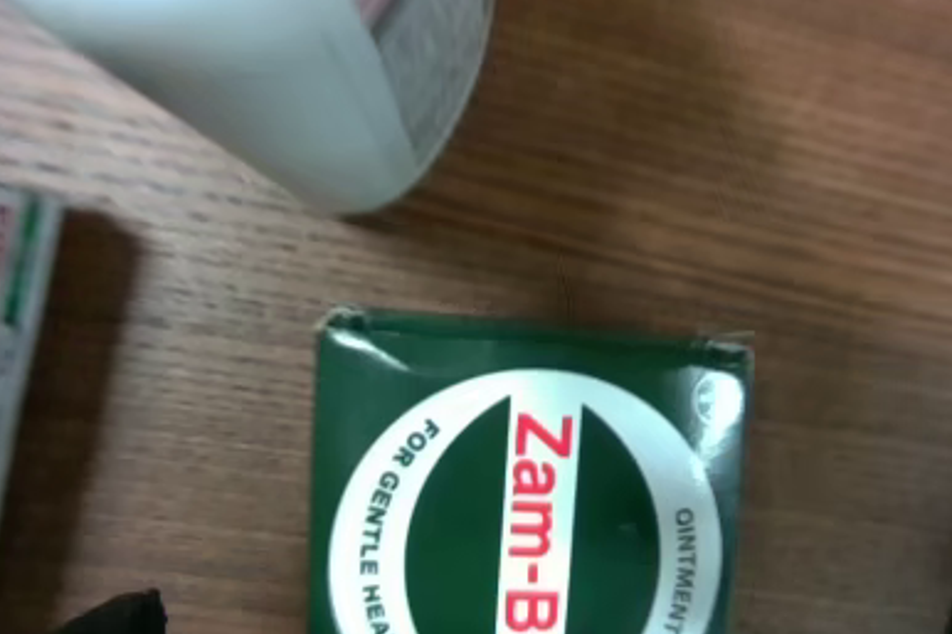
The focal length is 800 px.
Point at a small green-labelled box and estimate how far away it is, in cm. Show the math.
Position in the image: (526, 452)
Endpoints: (311, 532), (732, 560)
Apparent span = sqrt((732 - 311)^2 + (560 - 532)^2) = 422 px
Real span: about 5.9 cm
Distance from the camera = focal length * real span / apparent span = 800 * 5.9 / 422 = 11.2 cm
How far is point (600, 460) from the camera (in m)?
0.11
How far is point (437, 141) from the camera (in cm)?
12.1
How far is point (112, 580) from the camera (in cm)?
13.1
